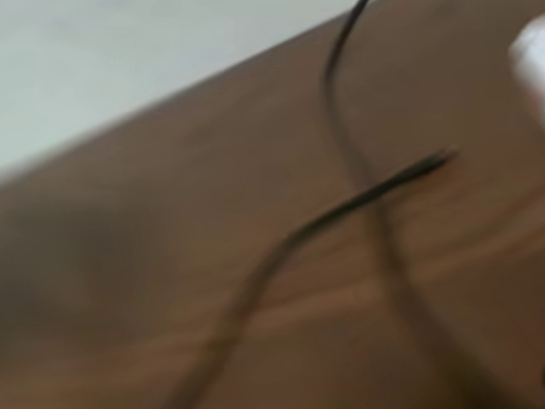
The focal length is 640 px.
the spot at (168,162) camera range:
53.9 centimetres
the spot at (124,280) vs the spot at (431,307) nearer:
the spot at (431,307)
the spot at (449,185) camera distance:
36.3 centimetres
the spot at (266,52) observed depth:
61.2 centimetres
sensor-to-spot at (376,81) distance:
48.1 centimetres
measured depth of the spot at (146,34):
59.3 centimetres
